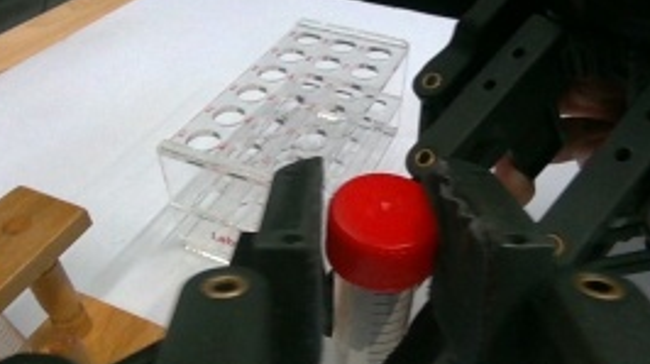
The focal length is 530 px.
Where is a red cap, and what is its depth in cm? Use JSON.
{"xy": [382, 228], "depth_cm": 8.8}
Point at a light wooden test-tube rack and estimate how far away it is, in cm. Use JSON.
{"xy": [15, 240], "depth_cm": 19.1}
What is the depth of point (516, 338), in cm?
7.5
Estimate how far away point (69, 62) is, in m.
0.454
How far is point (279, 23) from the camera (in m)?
0.512
